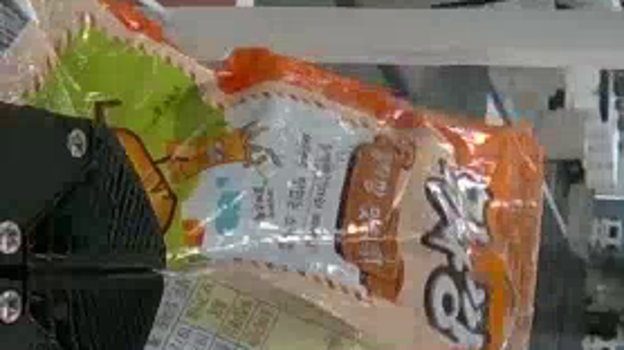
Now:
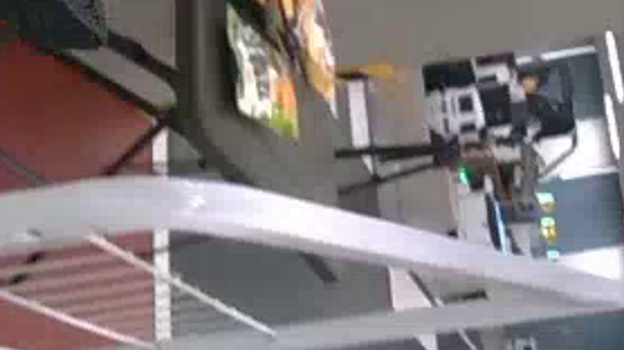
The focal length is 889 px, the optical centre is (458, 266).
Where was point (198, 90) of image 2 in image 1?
out of view
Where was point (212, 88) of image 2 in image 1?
out of view
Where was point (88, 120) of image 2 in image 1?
out of view
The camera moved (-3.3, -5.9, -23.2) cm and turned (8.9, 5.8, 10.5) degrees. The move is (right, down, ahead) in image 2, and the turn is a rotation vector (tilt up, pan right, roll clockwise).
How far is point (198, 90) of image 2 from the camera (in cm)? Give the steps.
Match in image 1: out of view, so can't triangulate
Depth by eye ≈ 126.8 cm
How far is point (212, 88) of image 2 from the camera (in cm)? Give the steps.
Match in image 1: out of view, so can't triangulate
Depth by eye ≈ 130.6 cm
